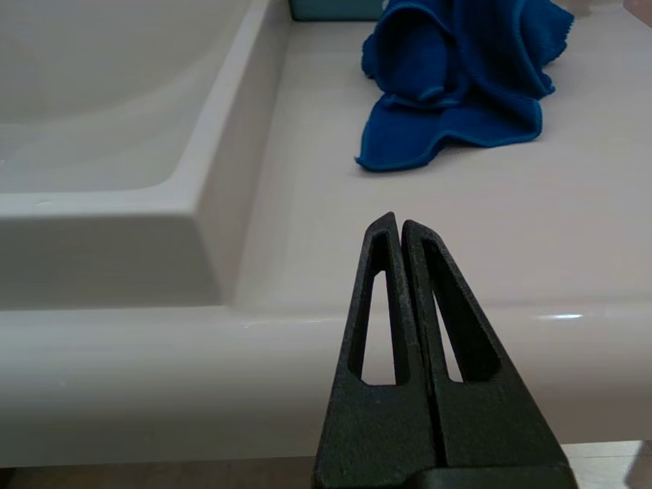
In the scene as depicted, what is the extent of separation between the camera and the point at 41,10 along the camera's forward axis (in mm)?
449

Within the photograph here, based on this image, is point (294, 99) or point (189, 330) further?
point (294, 99)

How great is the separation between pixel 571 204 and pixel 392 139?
0.382 feet

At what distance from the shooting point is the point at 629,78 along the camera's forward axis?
36.3 centimetres

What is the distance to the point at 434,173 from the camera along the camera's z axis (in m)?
0.287

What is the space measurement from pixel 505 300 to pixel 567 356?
35 mm

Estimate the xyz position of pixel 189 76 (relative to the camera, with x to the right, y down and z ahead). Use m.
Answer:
(-0.121, -0.150, 0.446)

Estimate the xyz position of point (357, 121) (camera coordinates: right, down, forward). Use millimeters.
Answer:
(22, -85, 339)

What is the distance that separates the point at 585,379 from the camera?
0.663 ft

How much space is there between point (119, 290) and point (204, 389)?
0.057 m

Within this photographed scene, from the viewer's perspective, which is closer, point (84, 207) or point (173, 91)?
point (84, 207)

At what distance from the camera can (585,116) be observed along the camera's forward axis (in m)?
0.324

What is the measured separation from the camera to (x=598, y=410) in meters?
0.213

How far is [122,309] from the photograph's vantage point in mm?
226

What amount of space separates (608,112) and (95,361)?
0.349 metres

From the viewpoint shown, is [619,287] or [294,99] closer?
[619,287]

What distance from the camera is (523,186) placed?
0.898ft

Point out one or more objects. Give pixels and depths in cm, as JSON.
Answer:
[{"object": "towel", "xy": [456, 78], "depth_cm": 32.1}]
